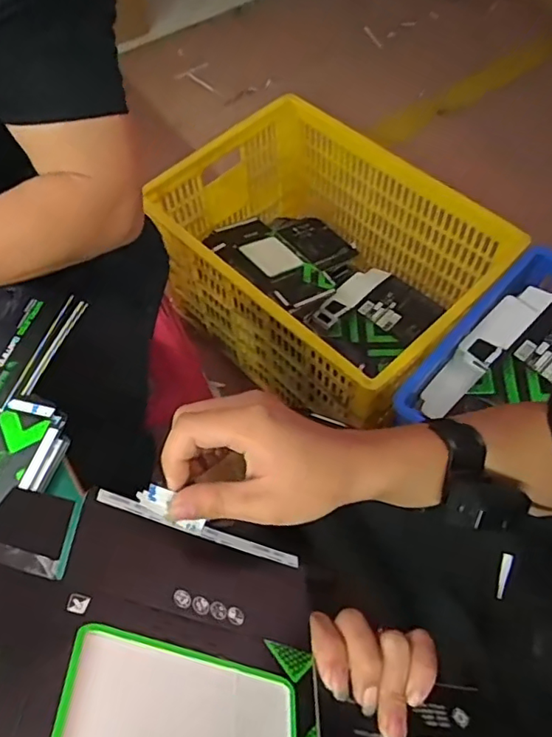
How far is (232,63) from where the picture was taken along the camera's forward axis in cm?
225.2

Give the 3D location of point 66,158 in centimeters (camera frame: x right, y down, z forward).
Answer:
(-20.8, -20.8, 55.6)

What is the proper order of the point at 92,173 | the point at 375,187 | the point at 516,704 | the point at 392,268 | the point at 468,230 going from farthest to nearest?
the point at 392,268, the point at 375,187, the point at 468,230, the point at 92,173, the point at 516,704

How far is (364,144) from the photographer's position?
1280 mm

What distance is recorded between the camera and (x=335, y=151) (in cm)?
135.1

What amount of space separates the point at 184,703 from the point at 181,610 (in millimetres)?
47

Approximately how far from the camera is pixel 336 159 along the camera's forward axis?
1.382 m

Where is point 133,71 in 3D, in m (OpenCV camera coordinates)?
(-0.543, -1.136, 2.146)

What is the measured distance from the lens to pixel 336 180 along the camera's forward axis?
1.449 meters

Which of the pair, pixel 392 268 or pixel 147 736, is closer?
pixel 147 736

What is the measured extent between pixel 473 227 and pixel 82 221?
0.882 metres

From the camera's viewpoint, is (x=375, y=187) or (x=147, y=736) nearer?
(x=147, y=736)

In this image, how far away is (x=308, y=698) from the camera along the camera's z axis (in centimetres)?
31.5

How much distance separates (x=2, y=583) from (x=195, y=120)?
224.0 centimetres

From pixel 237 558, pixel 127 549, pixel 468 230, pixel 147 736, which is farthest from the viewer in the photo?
pixel 468 230

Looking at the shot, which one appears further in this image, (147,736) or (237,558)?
(237,558)

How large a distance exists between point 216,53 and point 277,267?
131.0 cm

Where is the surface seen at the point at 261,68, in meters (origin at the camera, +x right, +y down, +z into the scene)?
(-0.058, -1.219, 2.281)

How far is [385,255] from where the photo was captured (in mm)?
1513

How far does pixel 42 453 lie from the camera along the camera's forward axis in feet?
1.744

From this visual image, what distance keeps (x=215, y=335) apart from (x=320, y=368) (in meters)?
0.449

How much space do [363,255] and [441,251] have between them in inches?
11.85

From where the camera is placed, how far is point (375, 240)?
1.504 meters
